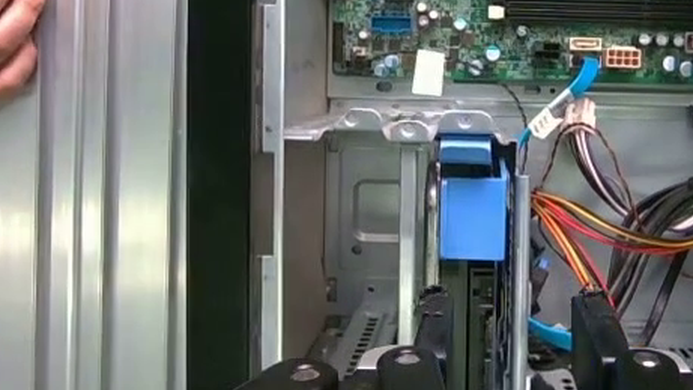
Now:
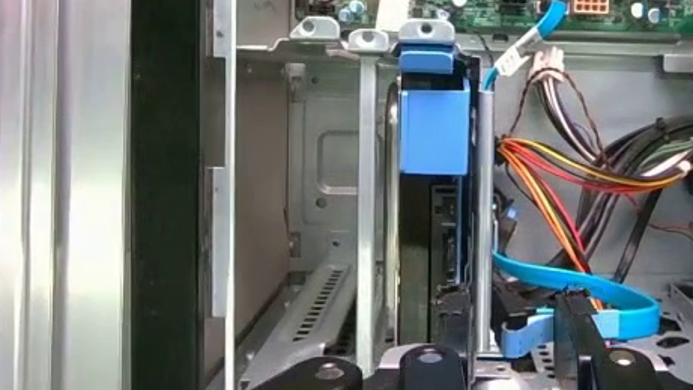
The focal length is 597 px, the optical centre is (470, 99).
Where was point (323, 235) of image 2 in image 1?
[359, 281]
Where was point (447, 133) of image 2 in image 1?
[484, 220]
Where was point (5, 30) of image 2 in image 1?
[58, 81]
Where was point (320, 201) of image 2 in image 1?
[356, 247]
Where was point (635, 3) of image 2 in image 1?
[667, 56]
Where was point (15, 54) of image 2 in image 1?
[67, 104]
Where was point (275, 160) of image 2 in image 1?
[313, 212]
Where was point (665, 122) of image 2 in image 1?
out of view
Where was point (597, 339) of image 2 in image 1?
on the gripper
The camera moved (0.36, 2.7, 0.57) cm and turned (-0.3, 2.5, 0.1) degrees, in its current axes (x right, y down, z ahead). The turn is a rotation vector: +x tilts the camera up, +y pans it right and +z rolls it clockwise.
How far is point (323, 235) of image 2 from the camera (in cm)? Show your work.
Match in image 1: (359, 281)
Lens distortion: small
With the camera's turn undone = (359, 281) rotated by (0.3, -2.5, -0.1) degrees = (332, 279)
Disparity in y = 279 − 235 = 44 px
Pixels from centre = 279 − 99 = 180 px
Depth = (focal length × move down − pixels from centre × move ahead) / disparity = (597 × 2.7 − 180 × 0.57) / 44 = (1611.9 − 102.6) / 44 = 1509.3 / 44 = 34.3 cm
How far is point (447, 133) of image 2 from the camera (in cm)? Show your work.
Match in image 1: (484, 220)
Lens distortion: small
With the camera's turn undone = (484, 220) rotated by (0.3, -2.5, -0.1) degrees = (458, 217)
Disparity in y = 217 − 133 = 84 px
Pixels from centre = 217 − 99 = 118 px
Depth = (focal length × move down − pixels from centre × move ahead) / disparity = (597 × 2.7 − 118 × 0.57) / 84 = (1611.9 − 67.26) / 84 = 1544.64 / 84 = 18.4 cm
